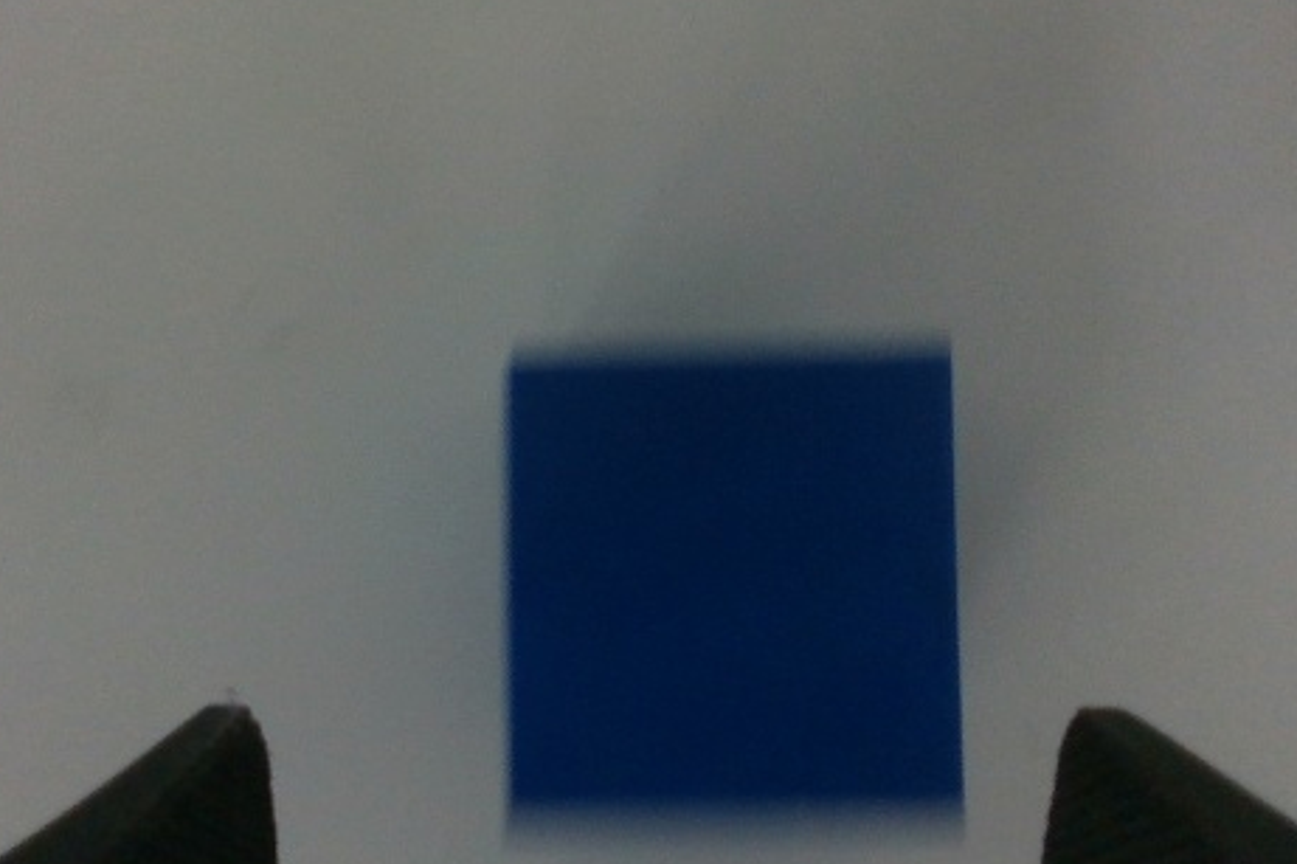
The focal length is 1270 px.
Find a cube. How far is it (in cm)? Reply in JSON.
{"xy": [735, 583], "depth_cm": 13.7}
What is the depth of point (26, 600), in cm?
19.0
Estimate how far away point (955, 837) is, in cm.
18.4
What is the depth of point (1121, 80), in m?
0.187
